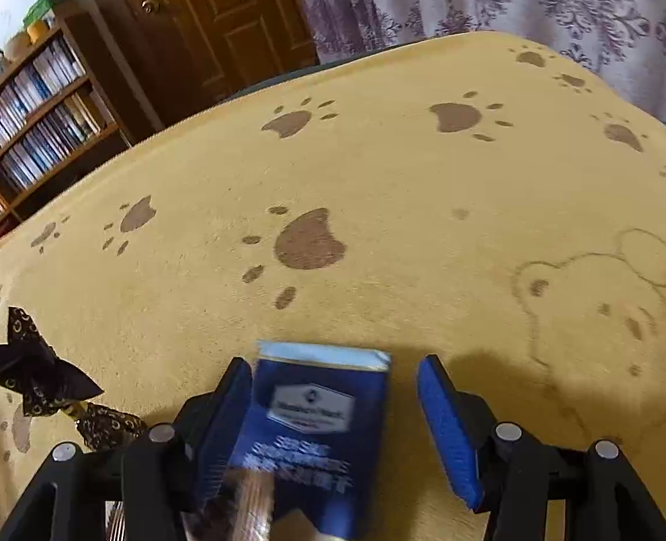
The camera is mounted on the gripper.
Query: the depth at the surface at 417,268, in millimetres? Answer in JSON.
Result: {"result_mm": 158}
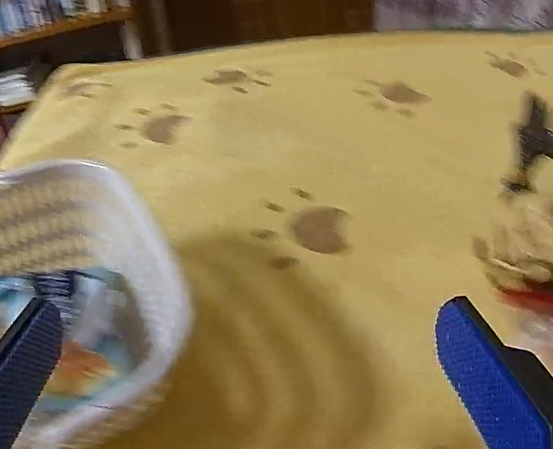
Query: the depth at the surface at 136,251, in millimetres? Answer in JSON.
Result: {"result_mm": 227}
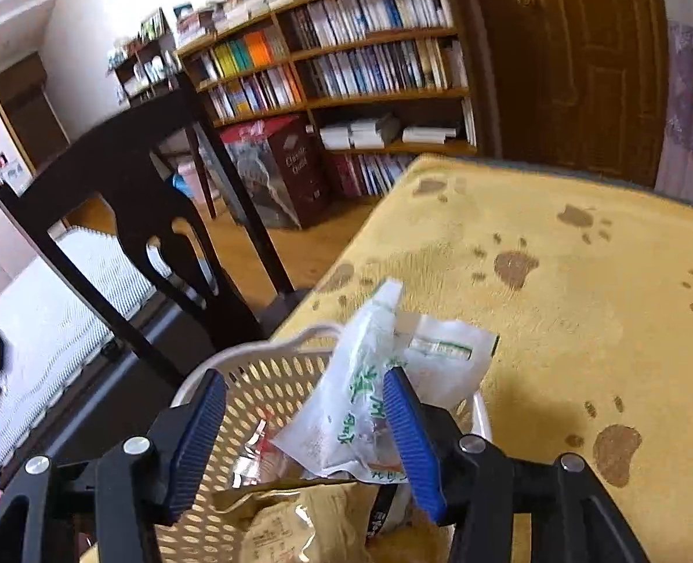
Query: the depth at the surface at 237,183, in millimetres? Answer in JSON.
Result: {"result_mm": 662}
